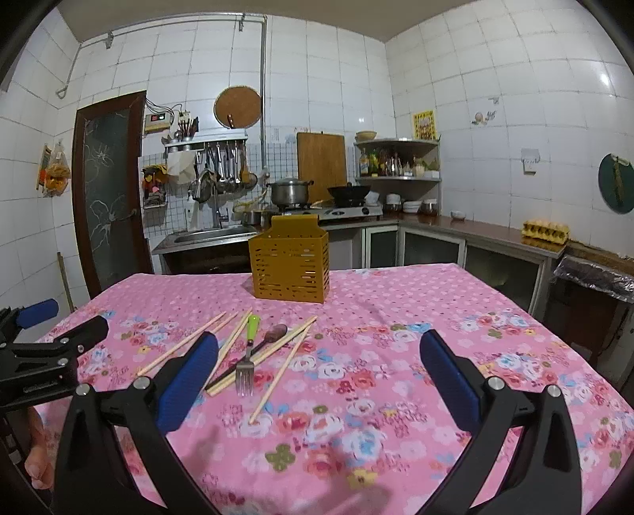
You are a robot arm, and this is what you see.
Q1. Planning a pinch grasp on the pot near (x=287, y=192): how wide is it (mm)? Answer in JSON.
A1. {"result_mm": 235}

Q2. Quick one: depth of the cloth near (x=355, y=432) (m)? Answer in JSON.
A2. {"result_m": 0.192}

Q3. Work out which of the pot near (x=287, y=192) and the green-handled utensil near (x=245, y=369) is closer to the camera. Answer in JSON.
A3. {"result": "green-handled utensil"}

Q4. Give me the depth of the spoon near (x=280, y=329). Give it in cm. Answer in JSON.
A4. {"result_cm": 36.6}

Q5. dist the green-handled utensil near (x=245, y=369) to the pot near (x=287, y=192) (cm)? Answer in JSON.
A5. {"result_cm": 130.3}

